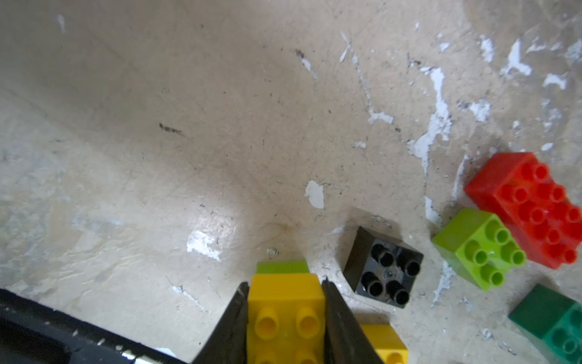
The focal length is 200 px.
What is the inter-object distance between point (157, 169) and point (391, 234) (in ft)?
0.49

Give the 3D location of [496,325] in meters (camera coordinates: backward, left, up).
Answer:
(-0.143, -0.147, -0.097)

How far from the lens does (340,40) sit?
4.72 inches

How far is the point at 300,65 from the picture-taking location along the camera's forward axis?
119 mm

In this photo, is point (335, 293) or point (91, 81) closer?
point (335, 293)

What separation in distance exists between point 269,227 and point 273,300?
0.168 feet

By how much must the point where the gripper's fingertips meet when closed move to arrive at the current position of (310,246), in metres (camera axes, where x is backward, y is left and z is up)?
(-0.033, -0.014, 0.010)

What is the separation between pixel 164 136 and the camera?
0.384 ft

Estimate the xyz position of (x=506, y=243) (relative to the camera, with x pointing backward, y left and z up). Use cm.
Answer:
(-11.1, -11.9, -3.3)

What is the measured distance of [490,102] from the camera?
0.13 m

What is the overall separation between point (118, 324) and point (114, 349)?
0.01 meters

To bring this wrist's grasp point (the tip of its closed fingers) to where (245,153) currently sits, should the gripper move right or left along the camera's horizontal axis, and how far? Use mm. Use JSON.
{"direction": "left", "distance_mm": 26}

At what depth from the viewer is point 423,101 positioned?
0.13 m

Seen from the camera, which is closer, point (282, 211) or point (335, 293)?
point (335, 293)

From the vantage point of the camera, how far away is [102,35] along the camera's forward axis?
0.363 feet

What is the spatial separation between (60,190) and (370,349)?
169 millimetres

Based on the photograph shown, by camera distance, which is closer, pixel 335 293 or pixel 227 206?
pixel 335 293

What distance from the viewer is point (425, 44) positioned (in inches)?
4.88

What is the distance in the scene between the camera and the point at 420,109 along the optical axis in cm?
12.7

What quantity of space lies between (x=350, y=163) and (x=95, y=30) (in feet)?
0.52

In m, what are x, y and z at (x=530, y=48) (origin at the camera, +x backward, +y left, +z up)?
(-0.129, -0.154, 0.078)

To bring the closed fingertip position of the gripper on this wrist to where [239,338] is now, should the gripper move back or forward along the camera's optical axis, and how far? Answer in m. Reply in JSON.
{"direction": "back", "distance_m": 0.026}

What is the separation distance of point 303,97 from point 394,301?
0.387 feet

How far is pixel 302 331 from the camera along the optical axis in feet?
0.25

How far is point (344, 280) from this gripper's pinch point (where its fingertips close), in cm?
5.2
